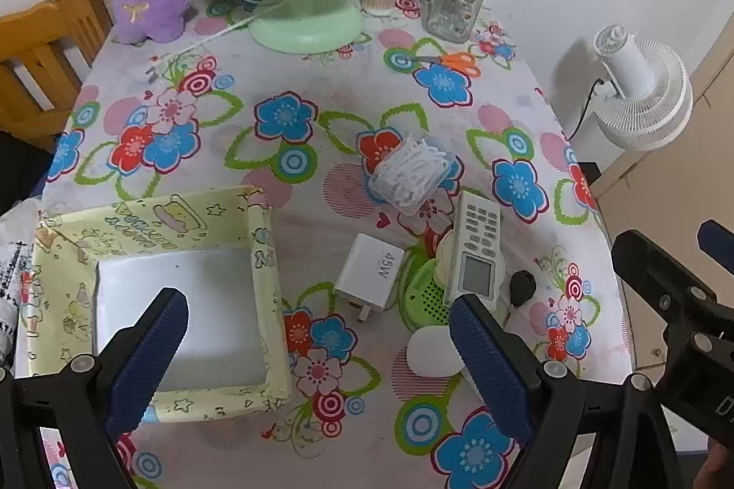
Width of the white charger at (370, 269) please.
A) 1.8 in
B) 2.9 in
A)

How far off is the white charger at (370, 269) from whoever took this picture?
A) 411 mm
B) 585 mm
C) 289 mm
C)

